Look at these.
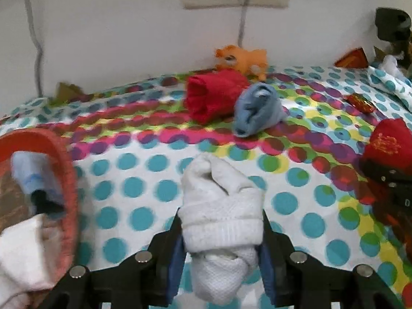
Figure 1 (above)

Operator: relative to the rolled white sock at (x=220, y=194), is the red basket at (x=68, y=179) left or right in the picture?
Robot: Left
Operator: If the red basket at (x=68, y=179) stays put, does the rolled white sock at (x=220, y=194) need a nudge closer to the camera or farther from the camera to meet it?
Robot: Farther
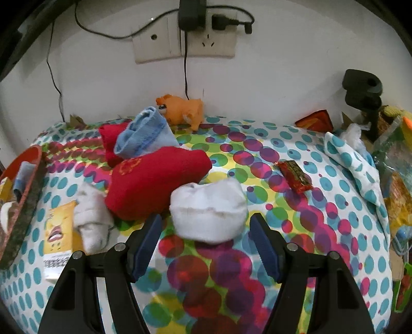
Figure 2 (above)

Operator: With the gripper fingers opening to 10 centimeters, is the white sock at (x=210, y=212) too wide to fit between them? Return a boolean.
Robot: False
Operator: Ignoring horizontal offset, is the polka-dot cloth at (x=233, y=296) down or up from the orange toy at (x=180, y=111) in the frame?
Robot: Down
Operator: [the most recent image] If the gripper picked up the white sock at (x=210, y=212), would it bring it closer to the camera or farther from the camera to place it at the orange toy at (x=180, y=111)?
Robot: Farther
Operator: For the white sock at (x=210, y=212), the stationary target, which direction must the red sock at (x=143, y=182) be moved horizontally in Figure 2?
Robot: Right
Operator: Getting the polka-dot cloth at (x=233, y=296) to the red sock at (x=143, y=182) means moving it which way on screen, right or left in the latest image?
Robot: Left
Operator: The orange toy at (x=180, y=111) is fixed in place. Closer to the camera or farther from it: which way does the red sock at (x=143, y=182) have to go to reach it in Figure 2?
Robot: Farther
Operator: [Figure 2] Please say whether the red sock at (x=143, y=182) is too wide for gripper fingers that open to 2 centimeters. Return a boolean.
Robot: True
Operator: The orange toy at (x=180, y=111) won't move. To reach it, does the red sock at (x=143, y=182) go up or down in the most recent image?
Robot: Up
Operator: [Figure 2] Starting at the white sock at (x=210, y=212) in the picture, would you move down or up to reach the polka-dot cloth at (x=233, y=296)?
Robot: Down
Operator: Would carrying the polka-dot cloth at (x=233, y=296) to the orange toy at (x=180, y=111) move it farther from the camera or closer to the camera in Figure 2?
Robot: Farther
